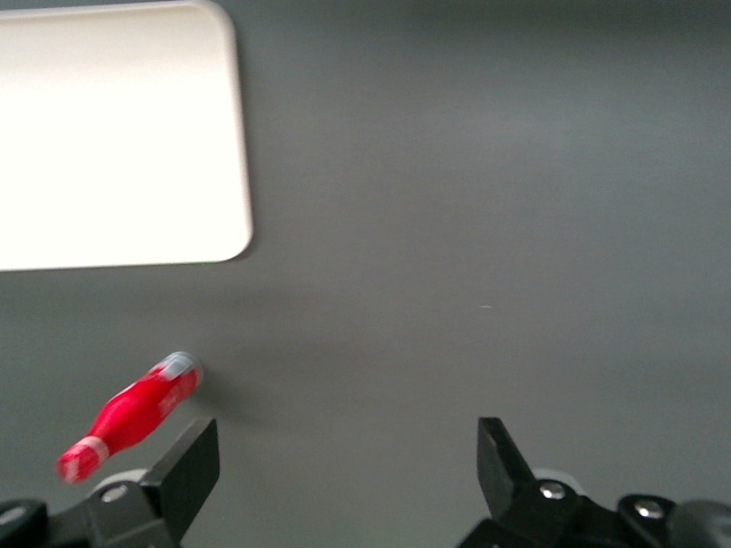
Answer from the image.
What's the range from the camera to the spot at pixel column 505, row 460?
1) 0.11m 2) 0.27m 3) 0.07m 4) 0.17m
1) 0.11m
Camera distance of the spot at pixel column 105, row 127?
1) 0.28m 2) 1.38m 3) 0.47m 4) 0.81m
3) 0.47m
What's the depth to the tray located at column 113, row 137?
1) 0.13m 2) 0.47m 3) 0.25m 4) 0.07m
2) 0.47m
